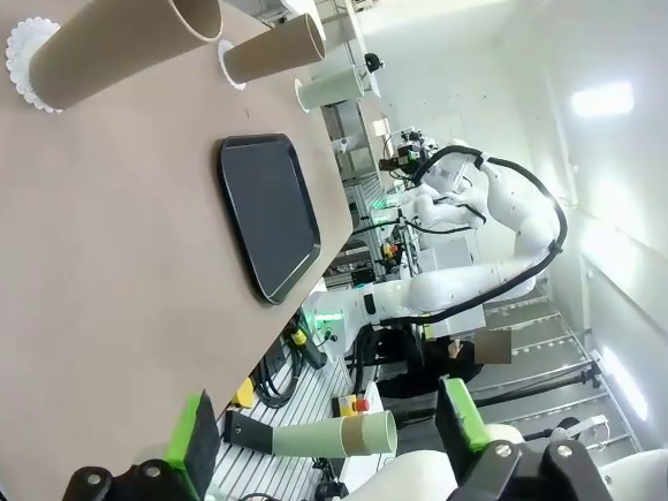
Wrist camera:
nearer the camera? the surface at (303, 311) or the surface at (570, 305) The surface at (303, 311).
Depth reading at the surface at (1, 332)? Around 0.213 metres.
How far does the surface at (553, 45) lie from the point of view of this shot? Around 3.126 metres.
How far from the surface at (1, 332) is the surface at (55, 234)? Around 0.093 metres.
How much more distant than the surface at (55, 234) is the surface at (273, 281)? Around 0.364 metres.
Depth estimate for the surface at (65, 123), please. Around 0.294 metres.
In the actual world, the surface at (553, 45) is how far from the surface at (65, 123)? Around 4.017 metres.
